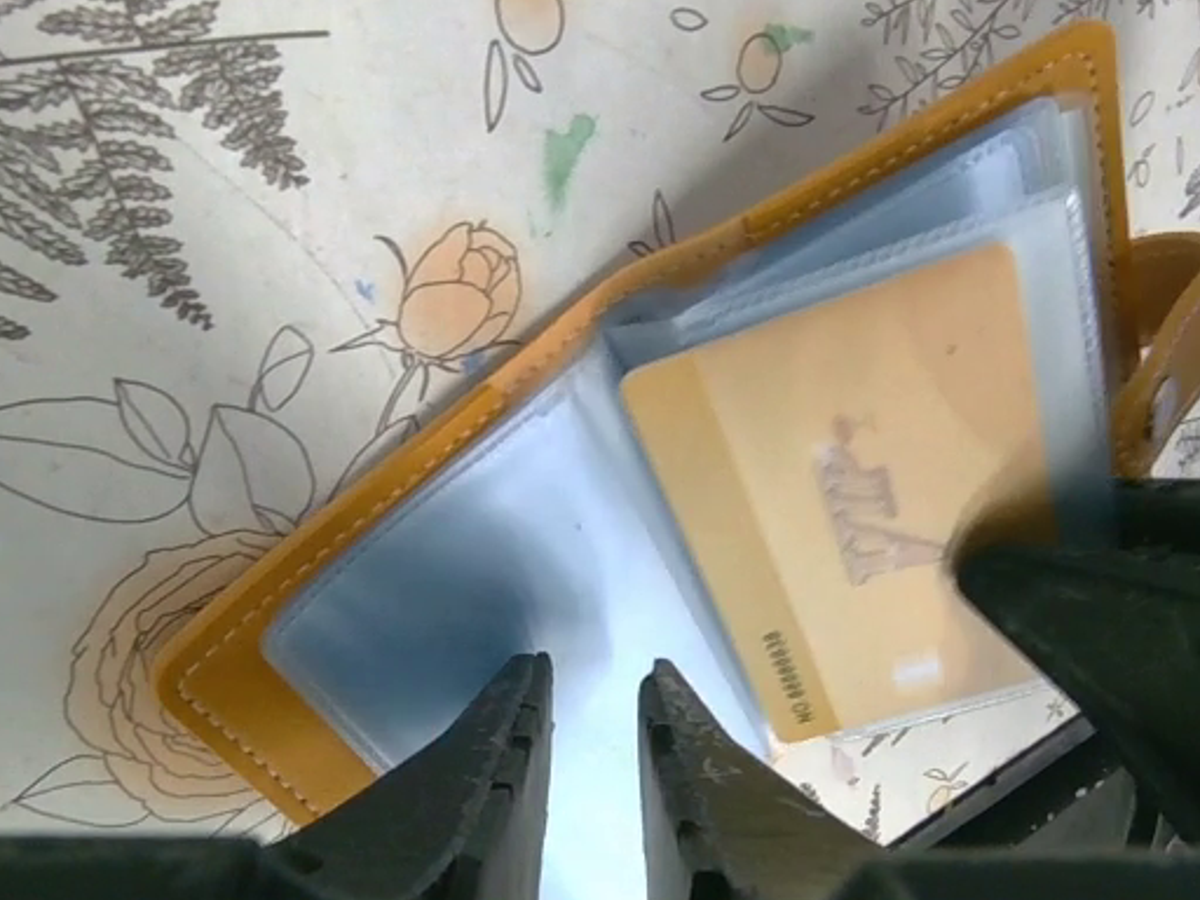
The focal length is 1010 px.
Going by the photo, to move the card holder at <237, 704> to where the gold card is, would you go right or left?
(A) left
(B) right
Answer:
B
Considering only the vertical axis of the image, is the card holder at <237, 704> down or up from the gold card?
(A) down
(B) up
Answer:
A
Would the gold card be too wide to fit between fingers spread 20 mm apart?
(A) No
(B) Yes
Answer:
B
